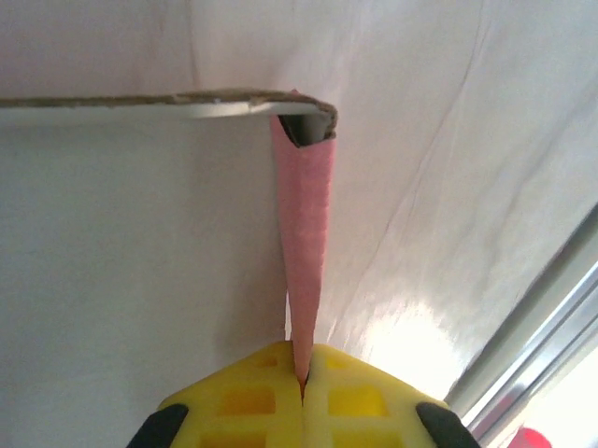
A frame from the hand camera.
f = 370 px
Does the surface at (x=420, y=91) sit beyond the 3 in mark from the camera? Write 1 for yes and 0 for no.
1
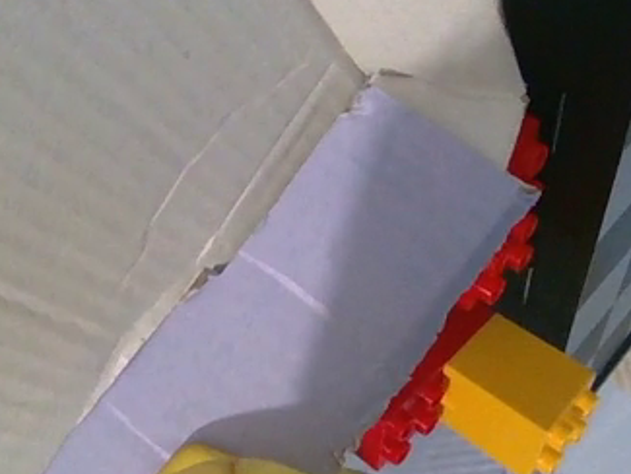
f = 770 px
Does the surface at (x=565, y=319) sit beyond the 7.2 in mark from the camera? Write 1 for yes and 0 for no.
1
